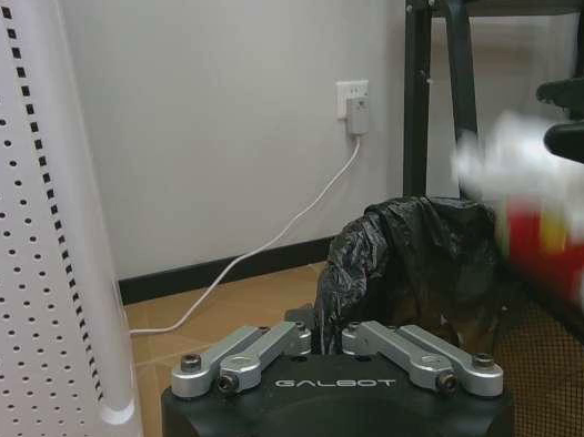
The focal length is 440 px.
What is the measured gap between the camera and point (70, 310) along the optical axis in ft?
1.294

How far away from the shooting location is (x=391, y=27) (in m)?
1.014

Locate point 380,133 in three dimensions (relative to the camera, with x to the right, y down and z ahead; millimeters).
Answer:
(220, -211, 1083)

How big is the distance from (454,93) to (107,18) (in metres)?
0.662

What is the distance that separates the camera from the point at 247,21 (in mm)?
893

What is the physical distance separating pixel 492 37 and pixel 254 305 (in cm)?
91.5

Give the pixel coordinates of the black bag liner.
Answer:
(414, 250)

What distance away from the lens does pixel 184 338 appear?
82.6 centimetres

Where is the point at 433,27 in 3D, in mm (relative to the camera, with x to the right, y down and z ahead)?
(346, -468, 1054)

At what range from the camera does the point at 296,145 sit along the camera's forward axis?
101.0 centimetres

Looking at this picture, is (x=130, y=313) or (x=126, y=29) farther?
(x=130, y=313)

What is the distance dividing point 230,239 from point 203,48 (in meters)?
0.416

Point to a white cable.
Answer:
(334,179)

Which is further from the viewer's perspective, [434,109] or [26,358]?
[434,109]

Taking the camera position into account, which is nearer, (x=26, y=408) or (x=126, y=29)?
(x=26, y=408)

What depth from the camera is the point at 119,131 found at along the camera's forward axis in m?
0.866

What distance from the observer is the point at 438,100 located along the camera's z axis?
111.9 centimetres

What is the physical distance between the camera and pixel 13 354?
1.263 feet

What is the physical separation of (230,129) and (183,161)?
121mm
